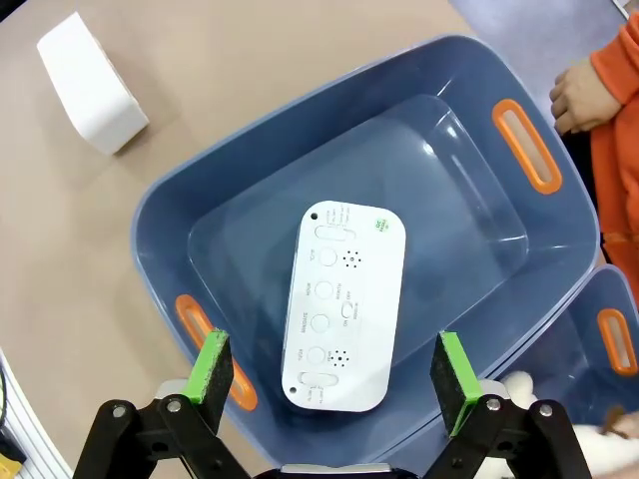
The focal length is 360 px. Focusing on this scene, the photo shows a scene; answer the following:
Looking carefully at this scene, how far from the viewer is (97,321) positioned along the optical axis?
0.874ft

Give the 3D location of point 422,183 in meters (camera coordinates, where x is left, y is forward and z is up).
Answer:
(-0.087, 0.294, 0.054)

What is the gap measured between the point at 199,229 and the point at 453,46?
240 mm

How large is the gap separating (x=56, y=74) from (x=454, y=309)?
38.6 centimetres

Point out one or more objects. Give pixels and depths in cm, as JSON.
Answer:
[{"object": "basket", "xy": [164, 239], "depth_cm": 22.3}]

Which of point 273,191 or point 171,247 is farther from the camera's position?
point 273,191

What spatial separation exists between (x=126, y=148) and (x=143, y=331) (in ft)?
0.526

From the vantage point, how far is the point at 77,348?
0.262 meters

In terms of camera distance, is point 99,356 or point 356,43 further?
point 356,43

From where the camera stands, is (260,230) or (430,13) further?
(430,13)

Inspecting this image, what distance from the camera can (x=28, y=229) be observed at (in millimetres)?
265

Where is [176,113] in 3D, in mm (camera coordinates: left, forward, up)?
(127, 287, 118)

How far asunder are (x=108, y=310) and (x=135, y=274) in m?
0.041

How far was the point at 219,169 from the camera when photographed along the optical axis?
21.7cm

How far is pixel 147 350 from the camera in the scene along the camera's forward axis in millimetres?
269

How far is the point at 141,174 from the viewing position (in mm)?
280

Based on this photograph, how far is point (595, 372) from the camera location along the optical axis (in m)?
0.284

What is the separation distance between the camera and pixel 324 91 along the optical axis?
0.663ft
